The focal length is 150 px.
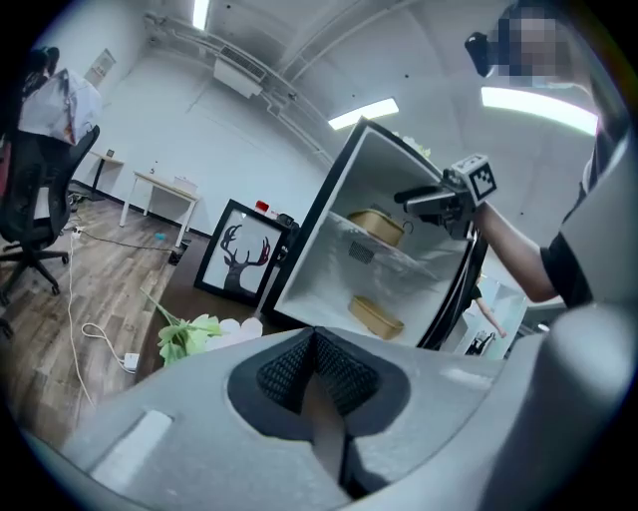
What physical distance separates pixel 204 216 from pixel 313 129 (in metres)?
2.886

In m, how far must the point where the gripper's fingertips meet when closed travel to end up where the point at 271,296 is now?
0.192

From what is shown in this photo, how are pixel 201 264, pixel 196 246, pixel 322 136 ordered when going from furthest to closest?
pixel 322 136, pixel 196 246, pixel 201 264

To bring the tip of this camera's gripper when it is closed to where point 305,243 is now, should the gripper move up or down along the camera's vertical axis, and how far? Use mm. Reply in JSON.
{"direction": "up", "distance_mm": 72}

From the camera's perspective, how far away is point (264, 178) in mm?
2792

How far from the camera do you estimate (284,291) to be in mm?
278

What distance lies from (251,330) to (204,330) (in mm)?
72

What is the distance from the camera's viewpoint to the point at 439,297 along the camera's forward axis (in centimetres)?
32.5

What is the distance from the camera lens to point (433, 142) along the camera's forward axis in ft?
6.917

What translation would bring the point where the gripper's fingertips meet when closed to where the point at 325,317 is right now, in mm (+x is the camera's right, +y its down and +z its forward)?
(16, 96, 220)

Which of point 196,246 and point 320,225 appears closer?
point 320,225

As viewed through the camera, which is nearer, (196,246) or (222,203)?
(196,246)

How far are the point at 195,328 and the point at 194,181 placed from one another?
3.210 m

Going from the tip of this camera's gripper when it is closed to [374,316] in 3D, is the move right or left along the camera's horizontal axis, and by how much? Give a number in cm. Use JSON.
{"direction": "right", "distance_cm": 15.1}

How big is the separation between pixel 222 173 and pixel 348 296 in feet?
10.225

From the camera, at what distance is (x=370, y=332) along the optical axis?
14.00 inches

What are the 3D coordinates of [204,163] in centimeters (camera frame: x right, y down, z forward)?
(-202.8, -165.4, 215.8)

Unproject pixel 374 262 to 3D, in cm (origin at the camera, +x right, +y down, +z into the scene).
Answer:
(20.9, 3.5, 51.0)

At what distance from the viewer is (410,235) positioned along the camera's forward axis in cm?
50.4

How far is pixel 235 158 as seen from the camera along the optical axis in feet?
7.898

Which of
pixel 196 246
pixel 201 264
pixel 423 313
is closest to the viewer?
pixel 201 264

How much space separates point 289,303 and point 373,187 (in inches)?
16.71

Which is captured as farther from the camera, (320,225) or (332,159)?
(332,159)

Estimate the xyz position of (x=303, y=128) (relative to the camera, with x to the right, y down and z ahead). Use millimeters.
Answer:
(-247, -2648, 2653)

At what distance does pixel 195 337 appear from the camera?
116 millimetres

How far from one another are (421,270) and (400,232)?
15.4cm

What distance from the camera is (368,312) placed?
1.269 feet
